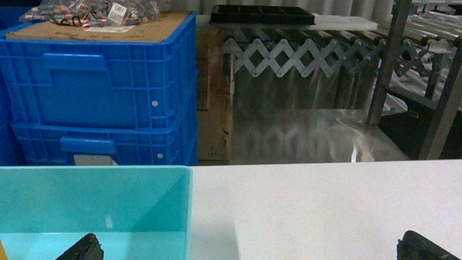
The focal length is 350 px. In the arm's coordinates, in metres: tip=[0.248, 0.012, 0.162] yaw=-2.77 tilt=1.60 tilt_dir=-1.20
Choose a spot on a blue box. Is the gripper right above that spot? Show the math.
Blue box: pixel (177, 227)
Spot straight below the gripper: below the picture
Gap right in the picture ≈ -0.057 m
Gap up in the picture ≈ 0.287 m
Picture right, in the arm's axes = (cos(yaw), sin(yaw)) = (cos(-2.77), sin(-2.77)) = (-0.932, -0.363)
Picture up, in the arm's axes = (-sin(yaw), cos(yaw)) = (0.363, -0.932)
Move = gap right * picture right + gap up * picture up = -0.057 * (-0.932, -0.363) + 0.287 * (0.363, -0.932) = (0.157, -0.247) m
Target = tip + move = (0.248, 0.012) + (0.157, -0.247) = (0.405, -0.235) m
Length of the move = sqrt(0.157^2 + (-0.247)^2) = 0.293 m
Lined up (within 0.02 m)? 0.293 >= 0.02, so no
